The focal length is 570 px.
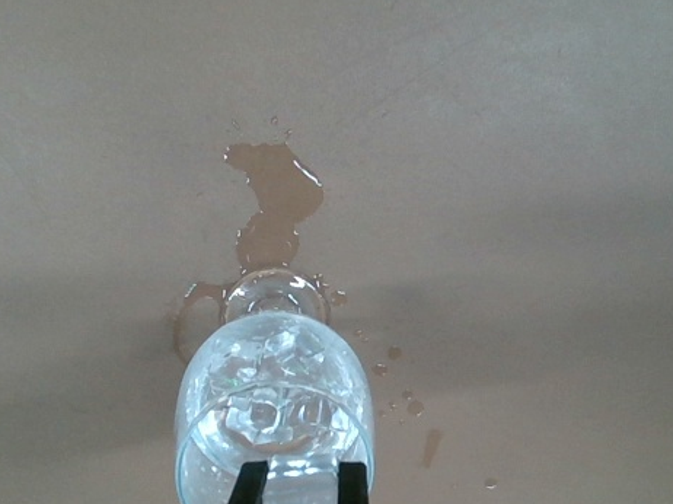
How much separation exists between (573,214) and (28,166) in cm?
34.7

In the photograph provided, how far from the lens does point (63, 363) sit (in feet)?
1.174

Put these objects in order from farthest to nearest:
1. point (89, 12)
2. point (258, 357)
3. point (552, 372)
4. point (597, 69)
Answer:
point (552, 372) > point (597, 69) > point (89, 12) > point (258, 357)

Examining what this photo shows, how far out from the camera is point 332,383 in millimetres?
181

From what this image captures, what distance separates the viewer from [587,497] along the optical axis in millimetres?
409

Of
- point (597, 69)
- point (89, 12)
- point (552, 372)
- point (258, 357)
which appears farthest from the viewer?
point (552, 372)

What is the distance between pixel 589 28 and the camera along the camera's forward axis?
363 mm

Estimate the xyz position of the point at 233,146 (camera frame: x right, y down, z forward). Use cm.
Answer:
(-6.3, -6.4, 35.1)

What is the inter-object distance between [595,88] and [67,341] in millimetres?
376

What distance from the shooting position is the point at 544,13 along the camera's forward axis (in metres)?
0.359

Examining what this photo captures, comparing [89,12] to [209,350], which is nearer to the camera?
[209,350]

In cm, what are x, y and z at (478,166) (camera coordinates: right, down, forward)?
(9.2, -5.5, 36.8)

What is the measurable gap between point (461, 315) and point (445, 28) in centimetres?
18.3

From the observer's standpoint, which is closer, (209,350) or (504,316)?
(209,350)

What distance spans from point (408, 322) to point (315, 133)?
13.8cm

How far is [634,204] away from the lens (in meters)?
0.381

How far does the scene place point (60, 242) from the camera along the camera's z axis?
348 mm

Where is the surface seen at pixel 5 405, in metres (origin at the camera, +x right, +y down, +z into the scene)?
(-0.215, 0.100, 0.358)

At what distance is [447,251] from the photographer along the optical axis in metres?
0.373

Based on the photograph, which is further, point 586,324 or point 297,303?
point 586,324

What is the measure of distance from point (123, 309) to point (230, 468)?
0.212 m

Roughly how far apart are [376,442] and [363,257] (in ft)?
0.430

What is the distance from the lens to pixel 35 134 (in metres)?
0.339
